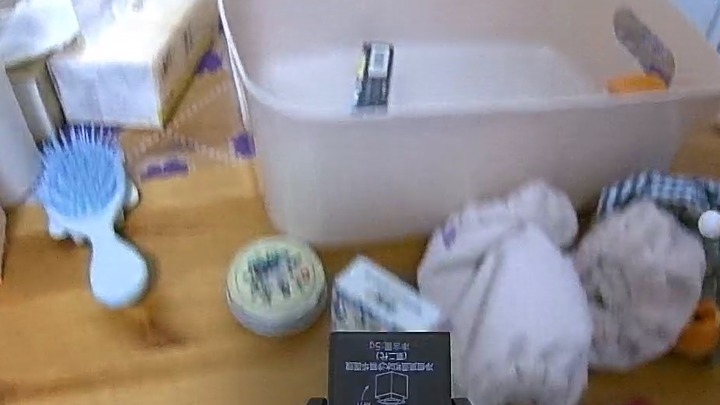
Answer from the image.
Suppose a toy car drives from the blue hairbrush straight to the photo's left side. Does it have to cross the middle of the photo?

No.

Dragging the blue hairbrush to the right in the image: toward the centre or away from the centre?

Toward the centre.

